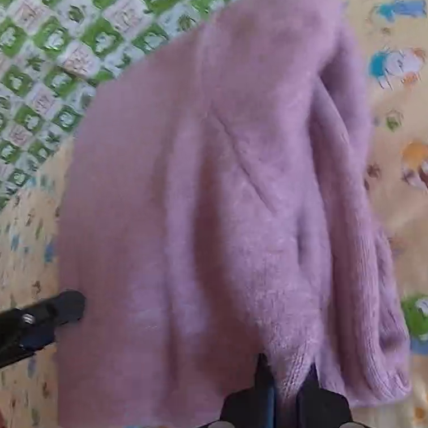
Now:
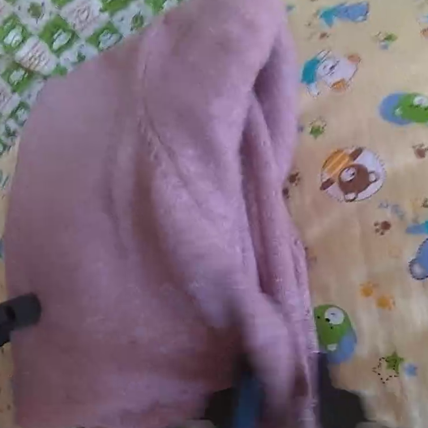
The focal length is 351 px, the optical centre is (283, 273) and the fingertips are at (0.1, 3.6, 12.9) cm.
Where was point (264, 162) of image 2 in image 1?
[343, 153]
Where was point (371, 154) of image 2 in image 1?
out of view
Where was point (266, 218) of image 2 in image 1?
[347, 208]
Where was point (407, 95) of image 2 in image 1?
out of view
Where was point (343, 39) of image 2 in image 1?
[405, 34]
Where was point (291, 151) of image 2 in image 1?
[369, 142]
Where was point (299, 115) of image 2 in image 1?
[373, 107]
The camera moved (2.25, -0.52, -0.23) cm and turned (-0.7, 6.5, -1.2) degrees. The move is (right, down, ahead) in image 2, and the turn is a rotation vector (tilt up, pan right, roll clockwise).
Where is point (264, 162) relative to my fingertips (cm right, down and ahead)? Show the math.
In image 1: (343, 153)
Lens distortion: too large to triangulate
Depth ≈ 14.9 cm
Right of the camera ≈ -0.8 cm
Down from the camera ≈ -4.9 cm
Offset = (right, down, depth) - fingertips = (-0.8, -4.9, 14.9) - (0.1, 3.6, 12.9) = (-0.9, -8.5, 2.0) cm
Between the fingers? no
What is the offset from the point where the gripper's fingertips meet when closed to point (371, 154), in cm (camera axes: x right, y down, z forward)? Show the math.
In image 1: out of view, so can't triangulate
Depth ≈ 16.0 cm
Right of the camera ≈ 4.2 cm
Down from the camera ≈ -5.8 cm
Offset = (right, down, depth) - fingertips = (4.2, -5.8, 16.0) - (0.1, 3.6, 12.9) = (4.1, -9.4, 3.1) cm
Between the fingers? no
